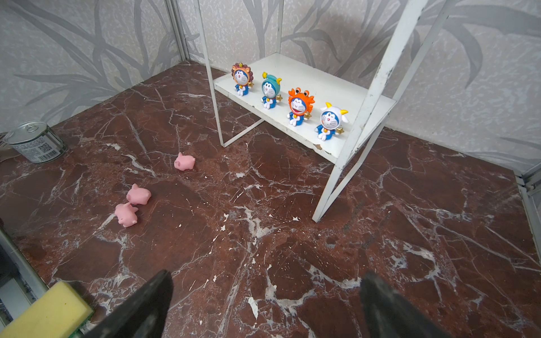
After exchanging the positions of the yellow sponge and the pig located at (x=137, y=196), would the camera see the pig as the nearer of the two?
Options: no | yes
yes
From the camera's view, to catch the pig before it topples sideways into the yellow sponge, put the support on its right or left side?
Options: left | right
left
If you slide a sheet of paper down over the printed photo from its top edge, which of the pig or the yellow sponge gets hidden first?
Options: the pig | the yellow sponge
the pig
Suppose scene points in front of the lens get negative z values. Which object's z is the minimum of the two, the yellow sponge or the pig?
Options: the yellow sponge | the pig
the pig
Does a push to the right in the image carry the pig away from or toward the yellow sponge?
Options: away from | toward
away from
